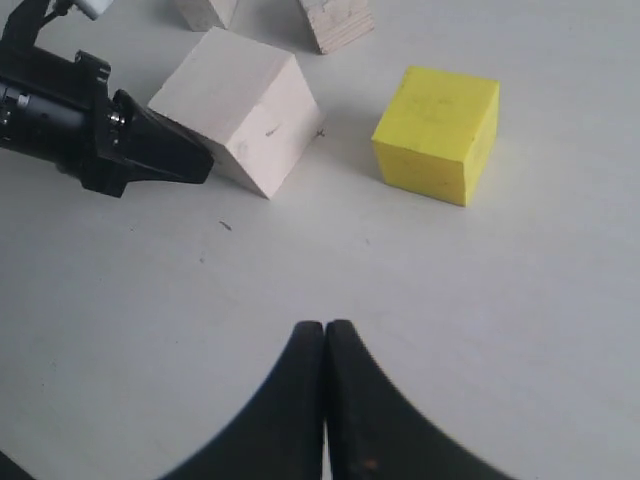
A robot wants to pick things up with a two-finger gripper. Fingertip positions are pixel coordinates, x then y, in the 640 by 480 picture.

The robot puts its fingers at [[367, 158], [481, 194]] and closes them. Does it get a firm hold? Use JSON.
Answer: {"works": true}

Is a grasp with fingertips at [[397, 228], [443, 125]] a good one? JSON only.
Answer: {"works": false, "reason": "finger_hits_object"}

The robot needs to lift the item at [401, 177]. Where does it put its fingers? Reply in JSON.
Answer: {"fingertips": [[368, 155], [496, 166]]}

